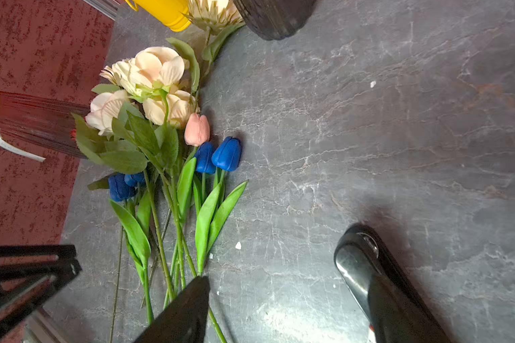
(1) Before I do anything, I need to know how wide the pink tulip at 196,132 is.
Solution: 3.4 centimetres.
